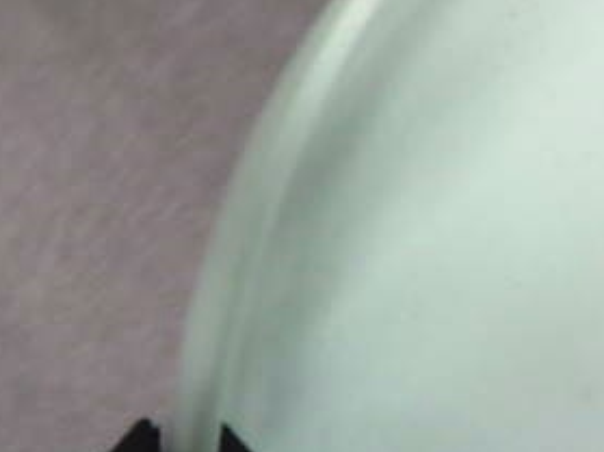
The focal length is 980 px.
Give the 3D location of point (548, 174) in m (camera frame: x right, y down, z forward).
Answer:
(0.039, -0.008, 0.164)

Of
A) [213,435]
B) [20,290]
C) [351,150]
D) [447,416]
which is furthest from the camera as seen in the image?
[20,290]

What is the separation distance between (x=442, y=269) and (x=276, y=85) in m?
0.189

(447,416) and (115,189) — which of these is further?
(115,189)

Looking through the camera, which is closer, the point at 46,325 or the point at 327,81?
the point at 327,81

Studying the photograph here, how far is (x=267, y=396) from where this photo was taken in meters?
0.136

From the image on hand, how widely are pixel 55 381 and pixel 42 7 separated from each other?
0.399ft

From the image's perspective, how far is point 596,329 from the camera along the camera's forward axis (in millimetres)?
175

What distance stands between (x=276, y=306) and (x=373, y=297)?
0.061 ft

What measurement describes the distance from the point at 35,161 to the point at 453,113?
187mm

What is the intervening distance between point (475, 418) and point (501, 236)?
2.9cm

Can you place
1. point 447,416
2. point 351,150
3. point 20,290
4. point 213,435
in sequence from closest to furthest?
1. point 213,435
2. point 351,150
3. point 447,416
4. point 20,290

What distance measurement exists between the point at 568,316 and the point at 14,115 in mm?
196

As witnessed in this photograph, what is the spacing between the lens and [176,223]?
1.027 ft

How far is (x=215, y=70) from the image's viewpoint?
327 millimetres

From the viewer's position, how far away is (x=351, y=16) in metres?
0.118

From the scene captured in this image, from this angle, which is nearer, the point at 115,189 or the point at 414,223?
the point at 414,223

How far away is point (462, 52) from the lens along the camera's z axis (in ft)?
0.483

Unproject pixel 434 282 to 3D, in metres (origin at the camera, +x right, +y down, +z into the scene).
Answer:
(0.020, 0.009, 0.153)

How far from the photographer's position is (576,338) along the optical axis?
0.173 m

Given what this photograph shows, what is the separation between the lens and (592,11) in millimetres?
161

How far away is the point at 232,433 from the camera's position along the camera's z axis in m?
0.122

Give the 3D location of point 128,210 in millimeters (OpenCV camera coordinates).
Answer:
(-55, -5, 309)
